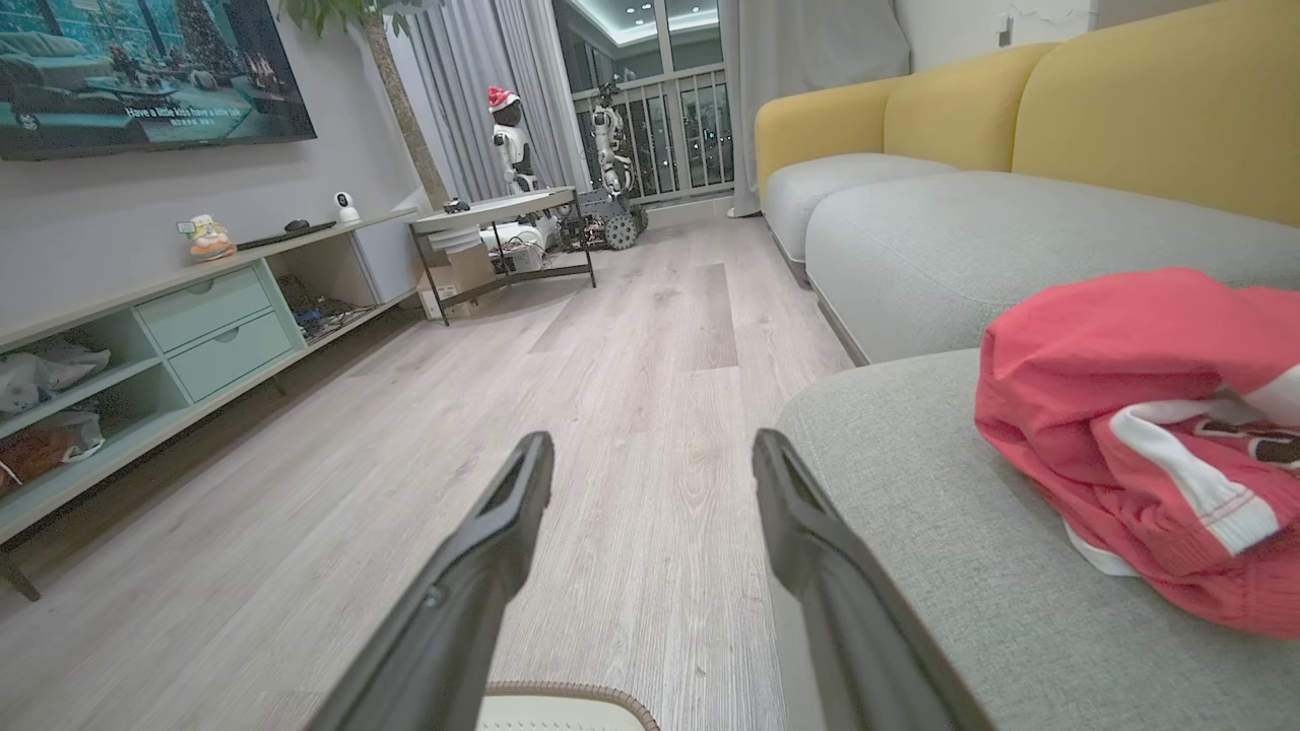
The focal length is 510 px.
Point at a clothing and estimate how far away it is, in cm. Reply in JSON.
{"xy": [1140, 392], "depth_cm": 23.1}
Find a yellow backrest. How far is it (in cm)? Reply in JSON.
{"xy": [1162, 97], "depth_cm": 93.4}
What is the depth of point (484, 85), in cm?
335.2
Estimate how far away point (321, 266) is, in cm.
211.0
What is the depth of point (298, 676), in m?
0.728
